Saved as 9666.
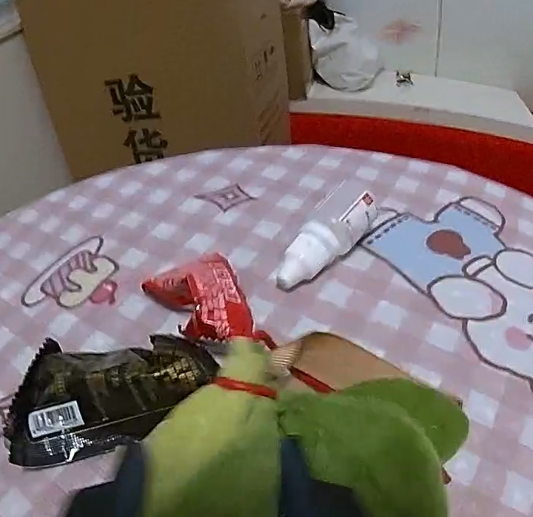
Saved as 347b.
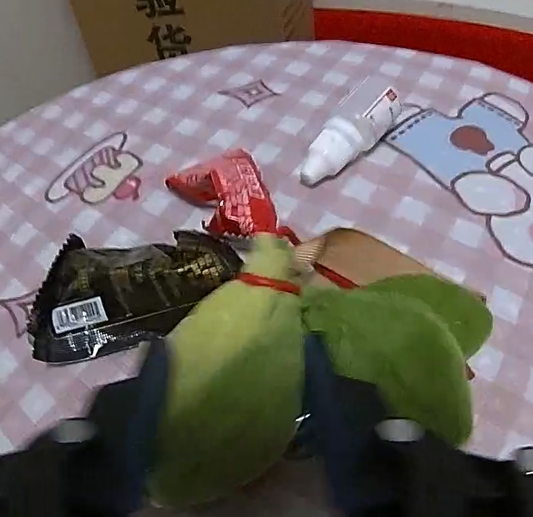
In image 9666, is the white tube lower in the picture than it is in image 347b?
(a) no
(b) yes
b
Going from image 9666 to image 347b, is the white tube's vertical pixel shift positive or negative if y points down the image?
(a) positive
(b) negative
b
